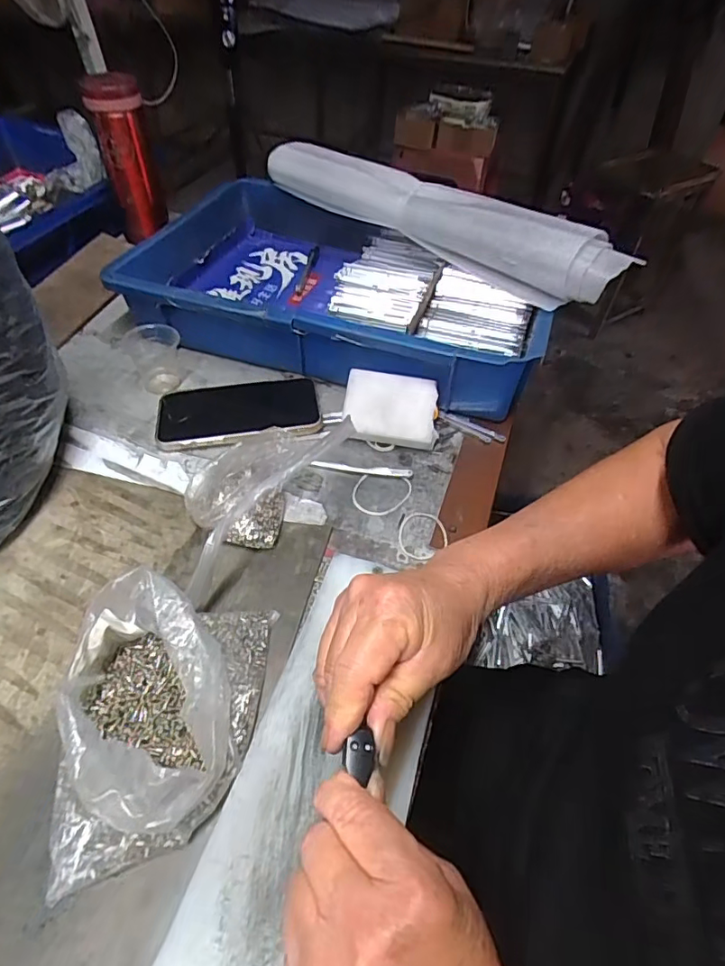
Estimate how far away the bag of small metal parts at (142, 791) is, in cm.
29.6
